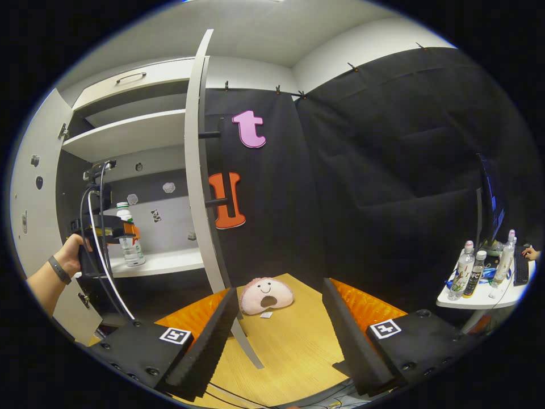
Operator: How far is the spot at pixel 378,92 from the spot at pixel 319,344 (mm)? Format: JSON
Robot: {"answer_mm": 1263}
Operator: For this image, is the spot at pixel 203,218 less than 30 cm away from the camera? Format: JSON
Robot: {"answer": true}
